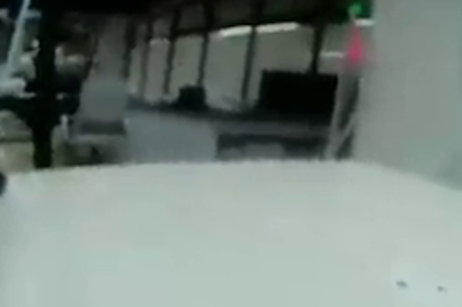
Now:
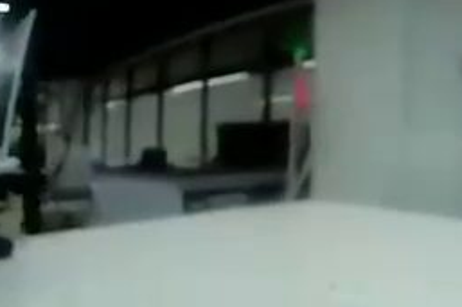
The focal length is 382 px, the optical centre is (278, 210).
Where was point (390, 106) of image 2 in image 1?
[446, 76]
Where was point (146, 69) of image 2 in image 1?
[193, 10]
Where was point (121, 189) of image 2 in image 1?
[154, 125]
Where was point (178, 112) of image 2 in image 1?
[223, 55]
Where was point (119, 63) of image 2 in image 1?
[165, 3]
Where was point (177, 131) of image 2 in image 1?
[219, 74]
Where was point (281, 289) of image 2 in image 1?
[332, 280]
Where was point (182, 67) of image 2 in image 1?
[231, 12]
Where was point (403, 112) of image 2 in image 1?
[458, 84]
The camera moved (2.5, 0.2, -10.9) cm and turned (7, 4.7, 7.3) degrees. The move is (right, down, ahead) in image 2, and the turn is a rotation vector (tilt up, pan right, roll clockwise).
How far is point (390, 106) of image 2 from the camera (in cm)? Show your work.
Same point in image 1: (446, 76)
Lens distortion: too large to triangulate
Estimated depth ≈ 262.0 cm
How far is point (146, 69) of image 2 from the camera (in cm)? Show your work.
Same point in image 1: (193, 10)
Lens distortion: too large to triangulate
Estimated depth ≈ 472.0 cm
